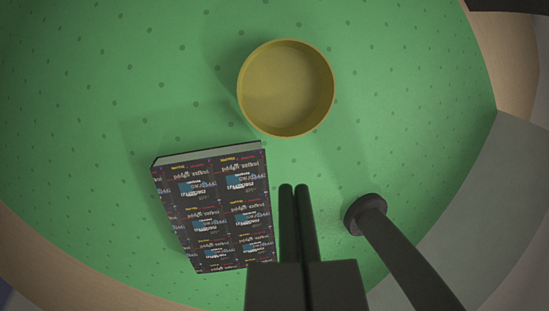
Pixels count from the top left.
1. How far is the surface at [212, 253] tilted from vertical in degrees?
90
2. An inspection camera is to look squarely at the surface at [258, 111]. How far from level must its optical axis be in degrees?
90
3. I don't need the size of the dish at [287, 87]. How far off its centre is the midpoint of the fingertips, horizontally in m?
0.05
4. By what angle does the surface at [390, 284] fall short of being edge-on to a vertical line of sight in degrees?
0
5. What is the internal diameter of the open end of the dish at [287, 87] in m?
0.11
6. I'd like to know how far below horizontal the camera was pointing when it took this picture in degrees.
64
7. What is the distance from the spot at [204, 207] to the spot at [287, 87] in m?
0.18
